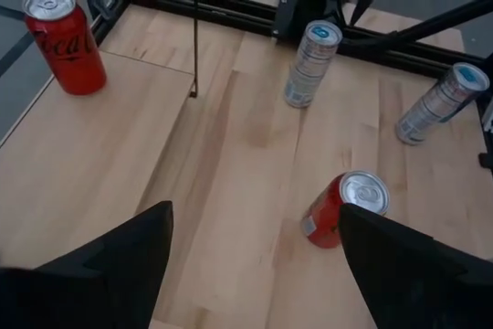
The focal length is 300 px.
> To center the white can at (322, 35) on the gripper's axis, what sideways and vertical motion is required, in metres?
Right 0.110 m and up 0.089 m
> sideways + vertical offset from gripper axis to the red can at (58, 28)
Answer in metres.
Left 0.214 m and up 0.090 m
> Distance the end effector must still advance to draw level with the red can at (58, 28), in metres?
0.270 m
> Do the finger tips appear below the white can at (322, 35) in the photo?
Yes
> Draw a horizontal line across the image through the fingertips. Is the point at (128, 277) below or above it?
Below
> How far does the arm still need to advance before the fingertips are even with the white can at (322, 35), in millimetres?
357 mm
